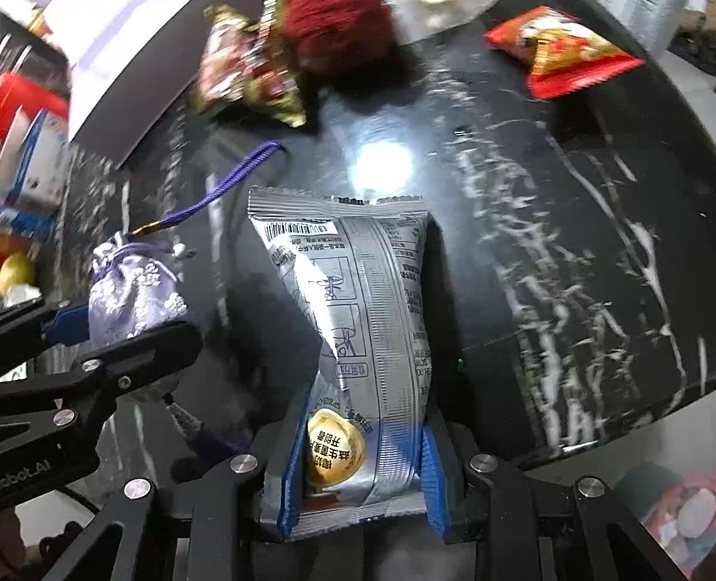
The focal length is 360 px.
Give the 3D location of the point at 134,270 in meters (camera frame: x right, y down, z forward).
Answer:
(-0.084, -0.008, 0.118)

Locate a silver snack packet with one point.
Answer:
(360, 320)

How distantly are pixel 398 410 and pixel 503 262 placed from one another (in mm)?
81

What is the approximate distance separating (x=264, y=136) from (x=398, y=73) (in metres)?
0.08

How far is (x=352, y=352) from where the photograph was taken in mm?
83

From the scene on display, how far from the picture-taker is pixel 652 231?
11.1cm

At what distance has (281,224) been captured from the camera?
0.10 metres

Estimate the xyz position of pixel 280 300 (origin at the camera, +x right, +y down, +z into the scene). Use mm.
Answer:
(-36, 5, 167)

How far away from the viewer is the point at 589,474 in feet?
0.35

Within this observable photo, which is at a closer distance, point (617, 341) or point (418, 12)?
point (617, 341)

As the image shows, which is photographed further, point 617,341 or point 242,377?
point 242,377

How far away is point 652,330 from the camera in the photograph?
0.349 feet

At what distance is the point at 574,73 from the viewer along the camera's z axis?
103 millimetres

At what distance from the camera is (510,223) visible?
0.14 metres

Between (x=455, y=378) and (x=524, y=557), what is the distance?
90 millimetres

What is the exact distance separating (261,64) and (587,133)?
0.16 meters

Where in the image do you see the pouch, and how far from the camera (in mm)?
[135, 290], 115 mm

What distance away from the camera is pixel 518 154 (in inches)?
5.41

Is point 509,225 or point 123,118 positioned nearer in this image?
point 509,225
